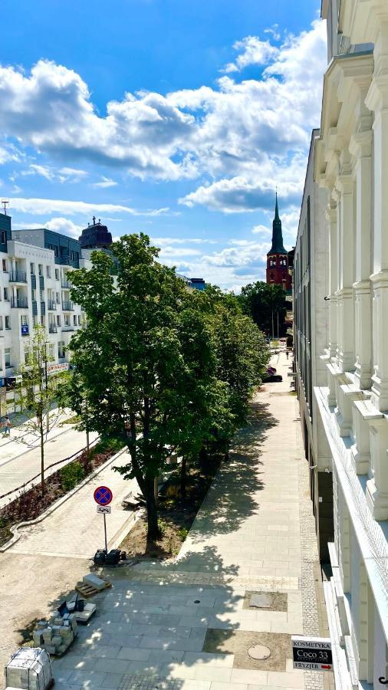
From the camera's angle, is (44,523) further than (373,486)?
Yes

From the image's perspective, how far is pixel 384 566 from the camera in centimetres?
467

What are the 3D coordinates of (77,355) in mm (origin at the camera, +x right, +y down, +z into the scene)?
(-3649, 325, 16719)

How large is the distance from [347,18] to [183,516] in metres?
18.1

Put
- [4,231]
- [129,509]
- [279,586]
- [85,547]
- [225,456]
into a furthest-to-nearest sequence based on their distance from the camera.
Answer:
[4,231] > [225,456] > [129,509] > [85,547] > [279,586]

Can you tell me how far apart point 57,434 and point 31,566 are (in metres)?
19.6

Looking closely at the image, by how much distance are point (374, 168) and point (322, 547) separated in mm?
13227

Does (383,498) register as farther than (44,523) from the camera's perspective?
No

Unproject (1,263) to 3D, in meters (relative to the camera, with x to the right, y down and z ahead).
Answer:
(-14.62, -6.21, 40.50)

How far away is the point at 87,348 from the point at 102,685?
29.7 feet

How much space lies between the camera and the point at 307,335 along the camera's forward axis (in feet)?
73.7

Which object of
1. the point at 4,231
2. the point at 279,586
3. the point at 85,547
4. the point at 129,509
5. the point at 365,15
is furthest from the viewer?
the point at 4,231

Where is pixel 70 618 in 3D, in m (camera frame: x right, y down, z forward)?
(-2.96, 6.54, 12.73)

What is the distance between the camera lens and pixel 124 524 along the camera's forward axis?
20062mm

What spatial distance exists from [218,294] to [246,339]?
729 cm

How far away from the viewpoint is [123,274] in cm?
1697

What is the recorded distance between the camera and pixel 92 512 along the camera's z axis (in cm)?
2119

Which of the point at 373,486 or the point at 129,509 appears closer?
the point at 373,486

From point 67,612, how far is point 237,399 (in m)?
14.0

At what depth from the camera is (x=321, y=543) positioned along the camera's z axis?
16.1m

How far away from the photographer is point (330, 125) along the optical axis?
8.06m

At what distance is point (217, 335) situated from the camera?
92.1 ft

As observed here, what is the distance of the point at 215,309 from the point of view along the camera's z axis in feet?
106
